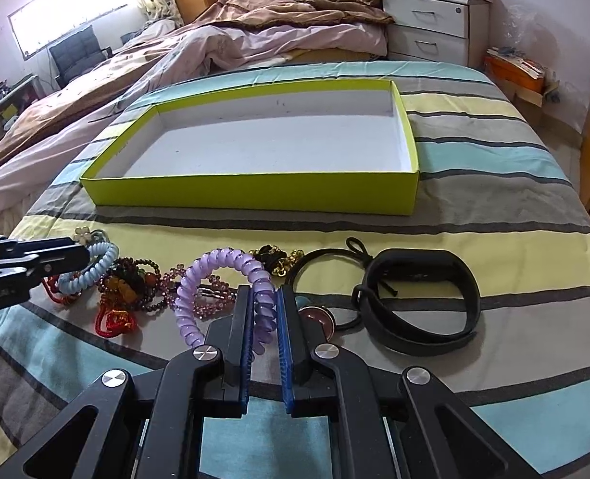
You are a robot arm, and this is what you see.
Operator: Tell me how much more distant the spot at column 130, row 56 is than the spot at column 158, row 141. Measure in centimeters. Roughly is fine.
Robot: 95 centimeters
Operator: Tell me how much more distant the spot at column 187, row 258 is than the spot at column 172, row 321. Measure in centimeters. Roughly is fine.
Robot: 3 centimeters
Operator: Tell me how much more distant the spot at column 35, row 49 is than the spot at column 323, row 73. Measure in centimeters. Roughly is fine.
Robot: 110 centimeters
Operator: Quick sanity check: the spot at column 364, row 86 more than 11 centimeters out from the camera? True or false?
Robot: True
